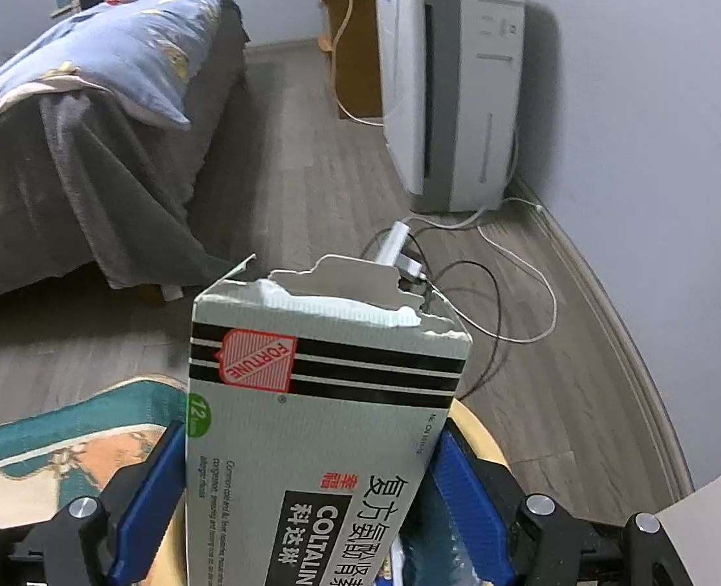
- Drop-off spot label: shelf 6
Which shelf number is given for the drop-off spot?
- Shelf 6
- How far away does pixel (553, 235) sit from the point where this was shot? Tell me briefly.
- Approximately 78.1 centimetres.
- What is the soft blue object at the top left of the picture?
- A pillow
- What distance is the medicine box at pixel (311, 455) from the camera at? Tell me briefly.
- Estimated at 9.8 centimetres.
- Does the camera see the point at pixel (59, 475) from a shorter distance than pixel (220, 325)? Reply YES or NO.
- NO
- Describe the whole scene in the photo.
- A gripper with blue pads holds a torn-open medicine box in a room with a grey wood-look floor. A bed with a grey cover and a blue pillow is on the left, and a tall white and grey appliance stands near the wall on the right. Black and white cables lie on the floor between them.
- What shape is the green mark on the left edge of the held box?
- Round
